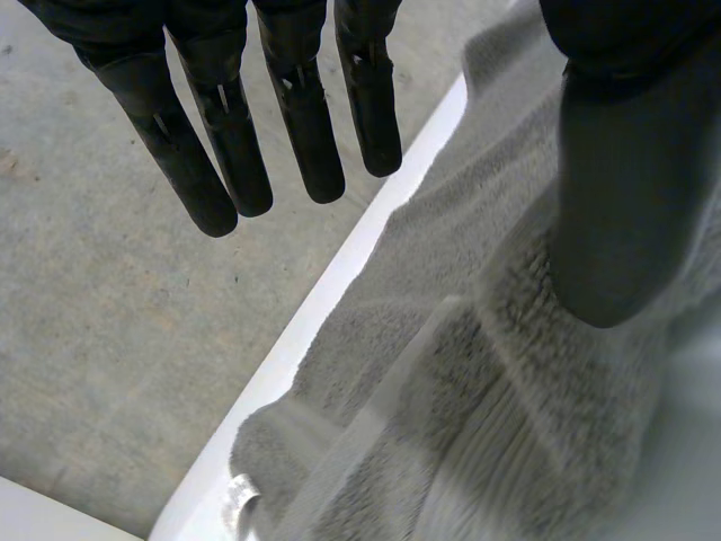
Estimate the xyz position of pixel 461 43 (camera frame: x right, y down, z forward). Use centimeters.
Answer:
(17.2, -39.8, 75.6)

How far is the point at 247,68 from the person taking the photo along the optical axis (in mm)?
637

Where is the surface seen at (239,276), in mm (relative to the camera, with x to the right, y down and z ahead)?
(-176, 4, 638)

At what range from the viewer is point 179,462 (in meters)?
0.613

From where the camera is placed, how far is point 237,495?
346mm

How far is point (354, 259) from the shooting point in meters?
0.605

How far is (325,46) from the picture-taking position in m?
0.673

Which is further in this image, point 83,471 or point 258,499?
point 83,471

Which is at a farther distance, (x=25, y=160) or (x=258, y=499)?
(x=25, y=160)

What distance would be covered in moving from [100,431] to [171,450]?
0.094 m

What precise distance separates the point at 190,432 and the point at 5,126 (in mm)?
458

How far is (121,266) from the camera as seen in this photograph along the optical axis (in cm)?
58.7

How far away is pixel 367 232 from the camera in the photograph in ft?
2.053

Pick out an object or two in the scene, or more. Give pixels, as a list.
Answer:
- towel (473, 372)

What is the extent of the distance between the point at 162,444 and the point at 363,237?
1.313ft

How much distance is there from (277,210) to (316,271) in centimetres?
10.7

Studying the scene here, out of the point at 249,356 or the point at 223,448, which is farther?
the point at 249,356

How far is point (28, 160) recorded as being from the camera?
0.551 m
